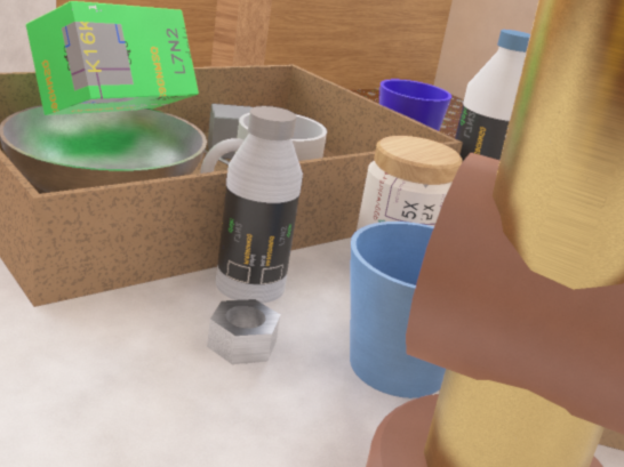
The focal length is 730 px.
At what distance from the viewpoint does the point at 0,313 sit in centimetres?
45.0

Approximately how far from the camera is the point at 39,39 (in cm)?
58.6

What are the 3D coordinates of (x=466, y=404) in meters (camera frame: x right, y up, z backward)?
(0.063, -0.070, -0.303)

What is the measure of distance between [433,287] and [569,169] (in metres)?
0.067

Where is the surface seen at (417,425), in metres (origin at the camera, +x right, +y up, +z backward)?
(0.051, -0.093, -0.360)

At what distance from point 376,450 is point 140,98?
15.05 inches

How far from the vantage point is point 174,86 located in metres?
0.630

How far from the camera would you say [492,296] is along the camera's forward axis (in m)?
0.265

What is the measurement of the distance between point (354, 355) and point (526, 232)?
20.7 cm

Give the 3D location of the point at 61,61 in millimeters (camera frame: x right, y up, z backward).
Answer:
(-198, 137, -574)

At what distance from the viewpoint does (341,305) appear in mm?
518

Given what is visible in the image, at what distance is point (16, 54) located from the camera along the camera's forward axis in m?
1.727

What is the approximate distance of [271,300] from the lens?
1.667ft

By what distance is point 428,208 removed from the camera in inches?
20.14

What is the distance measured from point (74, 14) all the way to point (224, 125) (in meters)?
0.195

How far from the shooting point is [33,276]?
1.481 feet
